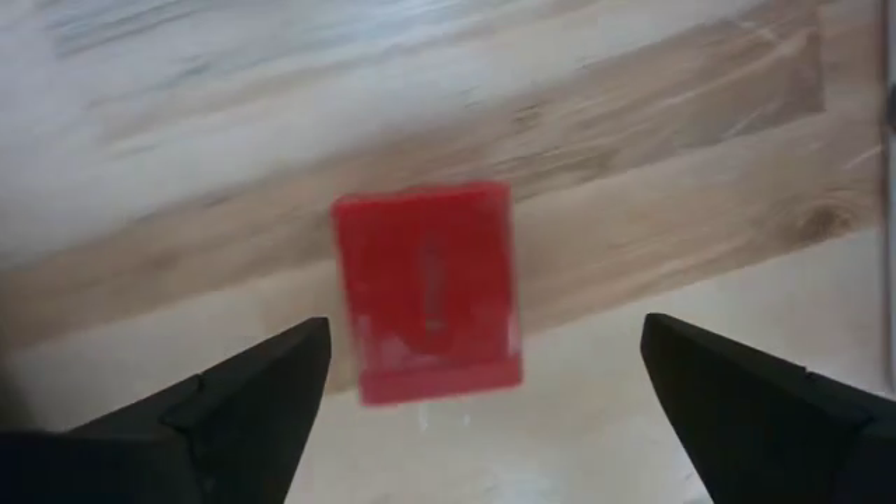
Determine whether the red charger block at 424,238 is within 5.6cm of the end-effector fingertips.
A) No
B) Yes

B

